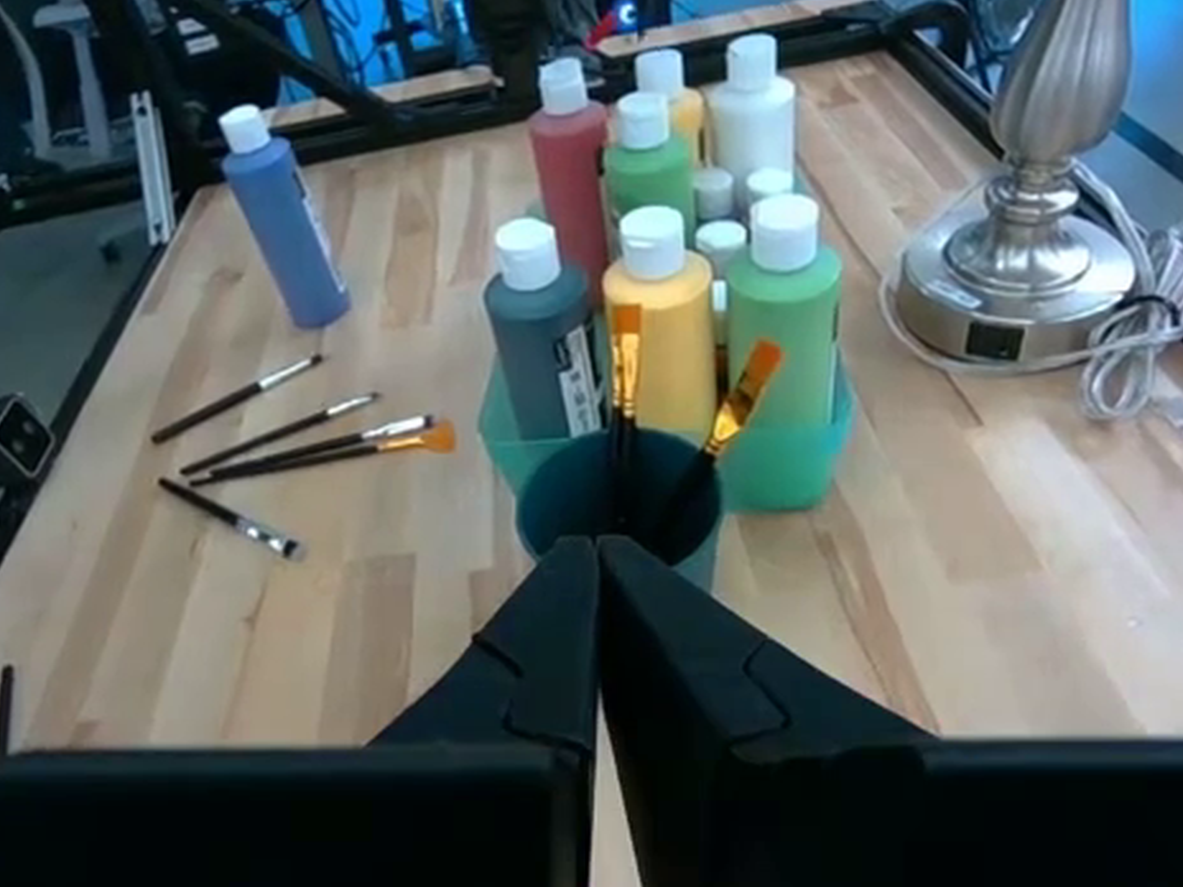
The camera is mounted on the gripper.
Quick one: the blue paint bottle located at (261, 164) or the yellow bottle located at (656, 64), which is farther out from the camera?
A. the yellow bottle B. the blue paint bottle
B

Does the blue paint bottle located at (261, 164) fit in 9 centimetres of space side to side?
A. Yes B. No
A

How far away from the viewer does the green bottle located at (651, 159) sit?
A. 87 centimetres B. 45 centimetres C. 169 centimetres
B

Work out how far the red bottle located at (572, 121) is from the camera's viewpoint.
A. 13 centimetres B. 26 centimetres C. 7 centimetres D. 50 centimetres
D

